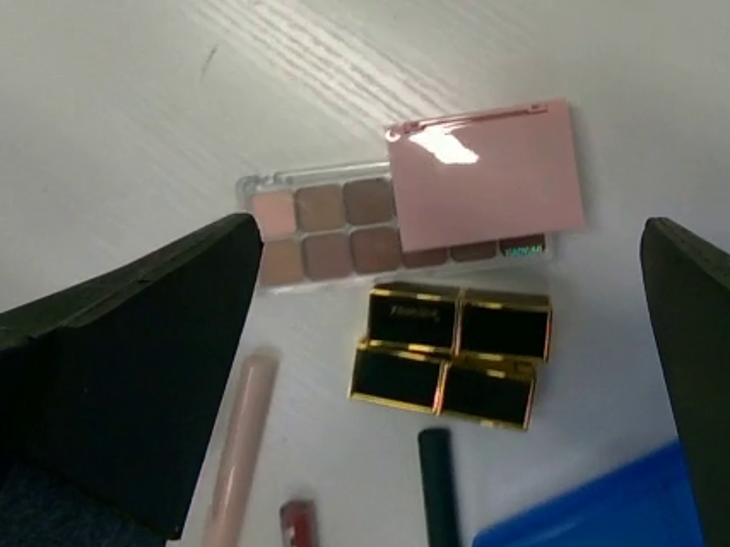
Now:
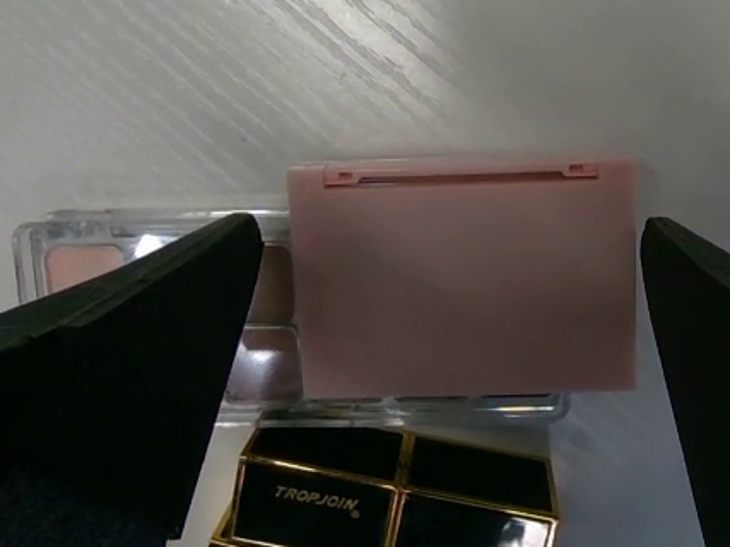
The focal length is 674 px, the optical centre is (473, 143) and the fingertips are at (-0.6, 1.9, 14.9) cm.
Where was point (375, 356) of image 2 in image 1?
[440, 222]
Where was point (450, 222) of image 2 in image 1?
[471, 143]
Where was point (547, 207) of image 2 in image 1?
[523, 130]
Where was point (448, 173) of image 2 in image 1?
[467, 119]
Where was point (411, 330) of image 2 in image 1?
[457, 205]
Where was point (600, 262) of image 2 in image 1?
[556, 156]
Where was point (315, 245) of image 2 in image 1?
[402, 168]
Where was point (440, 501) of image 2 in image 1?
[484, 307]
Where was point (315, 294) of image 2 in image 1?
[404, 195]
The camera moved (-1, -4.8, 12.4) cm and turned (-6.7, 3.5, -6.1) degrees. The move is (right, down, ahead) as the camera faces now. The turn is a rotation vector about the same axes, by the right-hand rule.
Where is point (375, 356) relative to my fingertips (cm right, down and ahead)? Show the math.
In image 1: (440, 222)
Lens distortion: small
Without the rotation = (440, 222) rotated by (6.7, -3.5, 6.1) degrees = (395, 137)
Parallax in y = 137 - 356 = -219 px
Pixels from centre = 137 - 143 = -6 px
Depth = (focal length * move down - pixels from centre * move ahead) / parallax = (674 * (-4.8) - (-6) * 12.4) / (-219) = (-3235.2 - (-74.4)) / (-219) = -3160.8 / (-219) = 14.4 cm
Right of the camera = (x - centre x) * depth / focal length = (375 - 473) * 14.4 / 674 = -2.1 cm
Down from the camera = (y - centre y) * depth / focal length = (356 - 143) * 14.4 / 674 = 4.6 cm
From the fingertips = (right, down, depth) - fingertips = (-2.1, 4.6, 14.4) - (-0.6, 1.9, 14.9) = (-1.5, 2.7, -0.5) cm
Between the fingers? maybe
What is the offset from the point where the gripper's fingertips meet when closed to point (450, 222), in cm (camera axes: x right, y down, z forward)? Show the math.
In image 1: (471, 143)
Lens distortion: small
Without the rotation = (471, 143) rotated by (6.7, -3.5, 6.1) degrees = (434, 61)
Parallax in y = 61 - 222 = -161 px
Pixels from centre = 61 - 143 = -82 px
Depth = (focal length * move down - pixels from centre * move ahead) / parallax = (674 * (-4.8) - (-82) * 12.4) / (-161) = (-3235.2 - (-1016.8)) / (-161) = -2218.4 / (-161) = 13.8 cm
Right of the camera = (x - centre x) * depth / focal length = (450 - 473) * 13.8 / 674 = -0.5 cm
Down from the camera = (y - centre y) * depth / focal length = (222 - 143) * 13.8 / 674 = 1.6 cm
From the fingertips = (right, down, depth) - fingertips = (-0.5, 1.6, 13.8) - (-0.6, 1.9, 14.9) = (0.1, -0.3, -1.1) cm
Between the fingers? maybe
